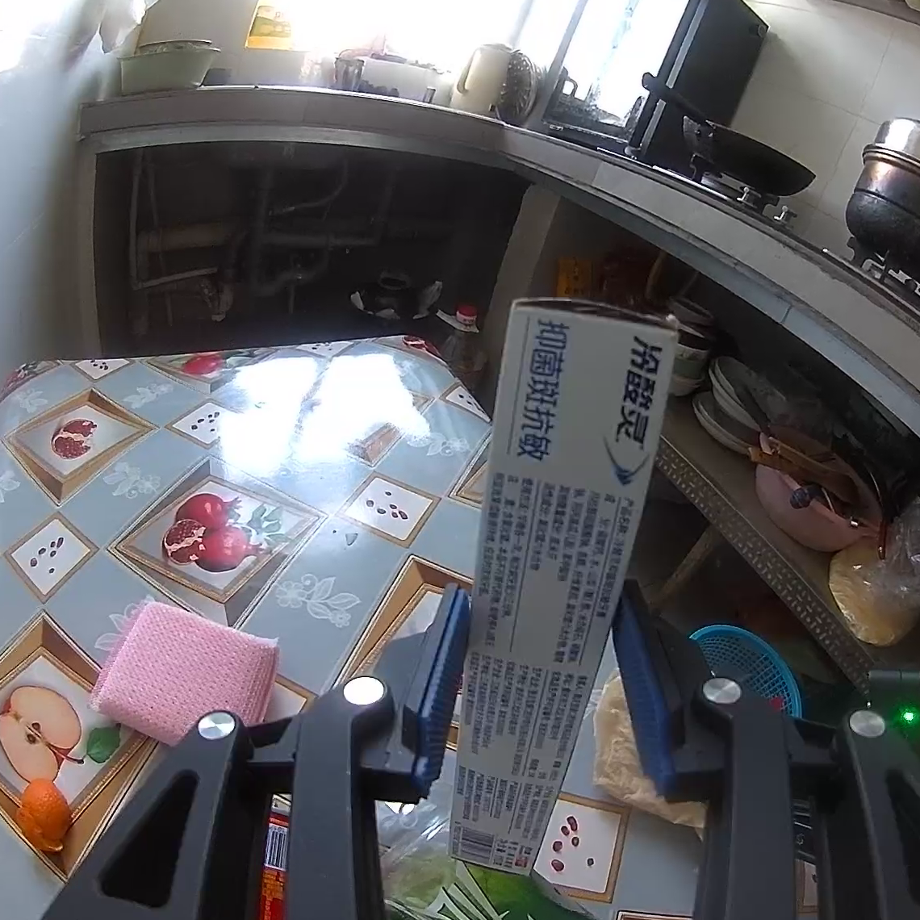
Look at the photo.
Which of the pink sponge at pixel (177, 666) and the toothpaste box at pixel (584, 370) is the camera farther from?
pink sponge

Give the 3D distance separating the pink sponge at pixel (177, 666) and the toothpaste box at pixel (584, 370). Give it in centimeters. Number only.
25.8

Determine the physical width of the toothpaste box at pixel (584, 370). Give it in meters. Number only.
0.031

